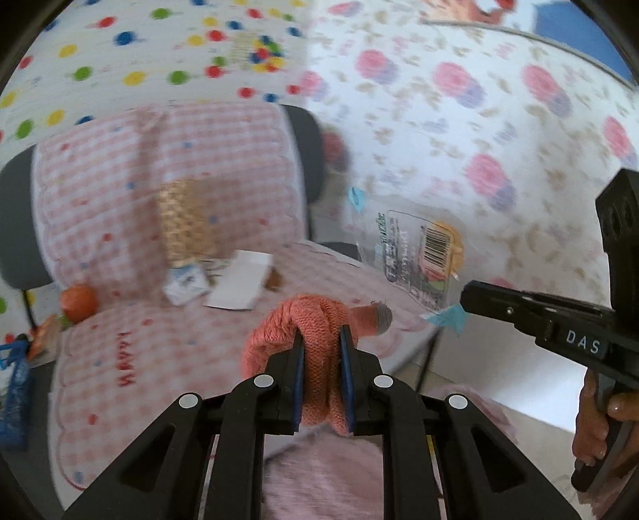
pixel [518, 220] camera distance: 457 millimeters
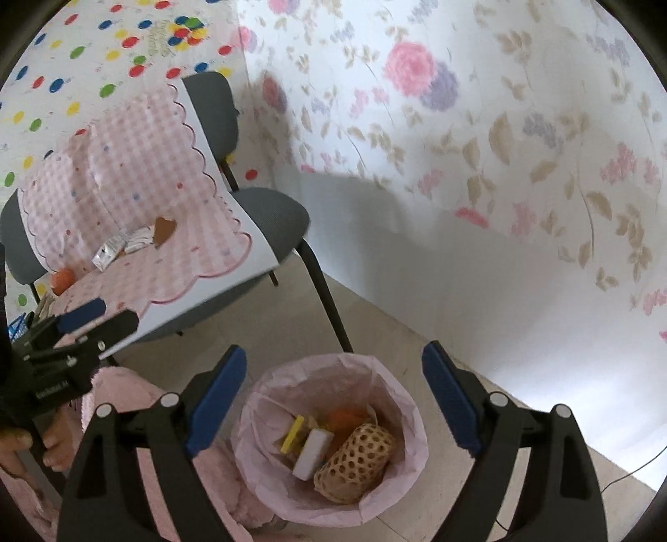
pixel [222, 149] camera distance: 512 millimeters
